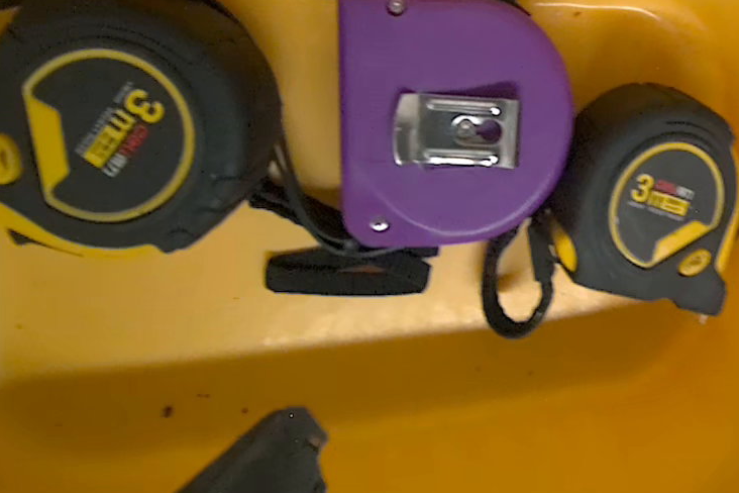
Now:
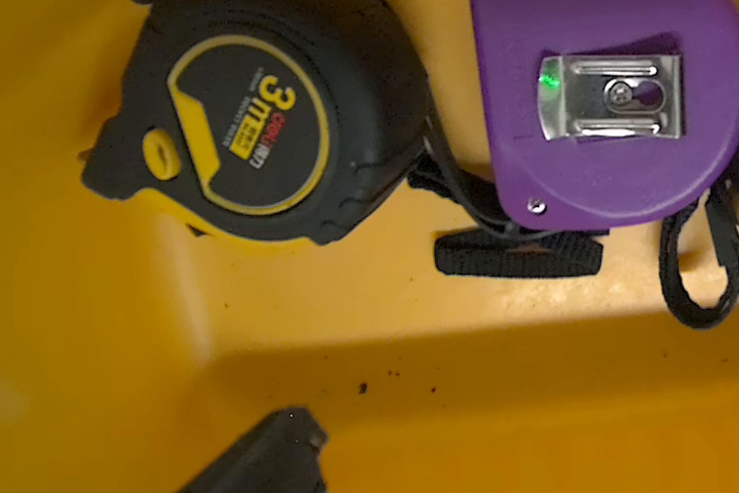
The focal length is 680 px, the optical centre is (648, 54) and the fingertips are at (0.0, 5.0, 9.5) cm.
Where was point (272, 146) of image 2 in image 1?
[130, 156]
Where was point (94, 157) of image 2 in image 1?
out of view
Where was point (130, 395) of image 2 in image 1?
out of view
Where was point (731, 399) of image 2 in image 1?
[534, 406]
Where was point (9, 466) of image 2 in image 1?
out of view
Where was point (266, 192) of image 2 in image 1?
[115, 199]
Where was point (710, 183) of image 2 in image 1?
[532, 210]
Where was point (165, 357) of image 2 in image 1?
out of view
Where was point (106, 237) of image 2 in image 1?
out of view
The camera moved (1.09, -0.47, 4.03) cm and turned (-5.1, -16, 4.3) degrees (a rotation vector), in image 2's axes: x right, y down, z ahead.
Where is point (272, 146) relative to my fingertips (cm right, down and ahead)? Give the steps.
Match in image 1: (130, 156)
Lens distortion: small
With the camera's turn undone = (130, 156) rotated by (5.1, 16, -4.3) degrees = (391, 110)
Parallax in x = 391 - 272 = 119 px
Pixels from centre = 391 - 648 = -257 px
Depth = (focal length · move right - pixels from centre · move ahead) / parallax = (680 · 1.09 - (-257) · 4.03) / 119 = (741.2 - (-1035.71)) / 119 = 1776.91 / 119 = 14.9 cm
Right of the camera = (x - centre x) · depth / focal length = (272 - 648) · 14.9 / 680 = -8.2 cm
Down from the camera = (y - centre y) · depth / focal length = (146 - 54) · 14.9 / 680 = 2.0 cm
Offset = (right, down, depth) - fingertips = (-8.2, 2.0, 14.9) - (0.0, 5.0, 9.5) = (-8.2, -3.0, 5.4) cm
Between the fingers? no
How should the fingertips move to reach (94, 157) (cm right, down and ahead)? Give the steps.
Match in image 1: out of view, so can't triangulate
Estimated depth ≈ 15.5 cm
Right of the camera ≈ -12.6 cm
Down from the camera ≈ 2.2 cm
Offset = (right, down, depth) - fingertips = (-12.6, 2.2, 15.5) - (0.0, 5.0, 9.5) = (-12.6, -2.8, 6.0) cm
Between the fingers? no
